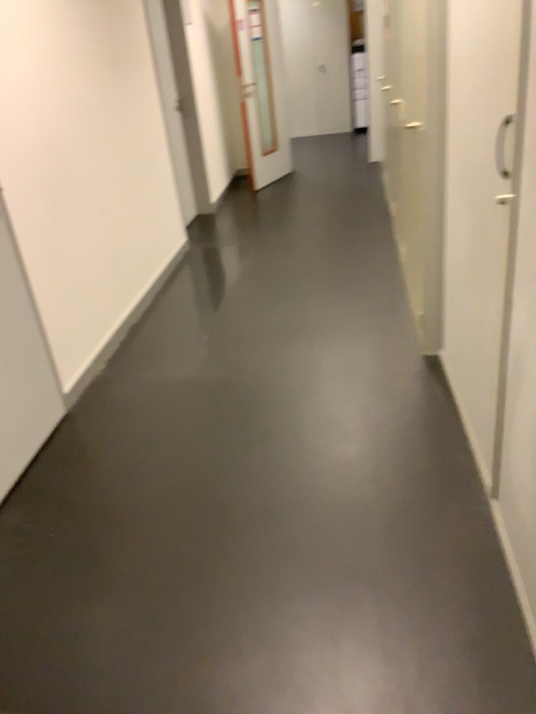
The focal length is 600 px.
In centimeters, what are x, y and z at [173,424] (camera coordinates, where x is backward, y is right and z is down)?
(-252, -39, 32)

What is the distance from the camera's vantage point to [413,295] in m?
2.87

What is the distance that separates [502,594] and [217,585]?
78 cm

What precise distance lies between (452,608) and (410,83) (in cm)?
187

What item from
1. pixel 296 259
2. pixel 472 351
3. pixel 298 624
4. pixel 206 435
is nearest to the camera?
pixel 298 624

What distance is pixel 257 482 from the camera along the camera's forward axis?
2127 mm

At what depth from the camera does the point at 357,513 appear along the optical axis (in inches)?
76.1

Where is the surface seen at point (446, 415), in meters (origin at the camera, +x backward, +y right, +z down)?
(-2.36, 0.71, 0.26)

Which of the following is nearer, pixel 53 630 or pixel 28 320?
pixel 53 630

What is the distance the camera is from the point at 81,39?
3.16 meters

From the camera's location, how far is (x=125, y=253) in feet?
12.2

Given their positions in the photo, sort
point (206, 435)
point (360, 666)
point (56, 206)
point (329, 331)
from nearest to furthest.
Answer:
1. point (360, 666)
2. point (206, 435)
3. point (56, 206)
4. point (329, 331)

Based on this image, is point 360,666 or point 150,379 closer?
point 360,666

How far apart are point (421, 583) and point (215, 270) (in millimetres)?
2898

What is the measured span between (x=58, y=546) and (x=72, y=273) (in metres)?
1.47

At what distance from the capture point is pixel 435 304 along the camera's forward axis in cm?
239

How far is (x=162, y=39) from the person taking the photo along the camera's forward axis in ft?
15.2

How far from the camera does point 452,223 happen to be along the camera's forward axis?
1949 mm

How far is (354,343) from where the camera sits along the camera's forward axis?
3000 millimetres

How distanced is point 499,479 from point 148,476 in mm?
1255

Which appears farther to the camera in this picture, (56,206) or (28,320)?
(56,206)

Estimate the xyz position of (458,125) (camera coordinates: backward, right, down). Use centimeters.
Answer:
(-180, 58, -67)

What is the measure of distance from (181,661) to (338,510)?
2.22 feet
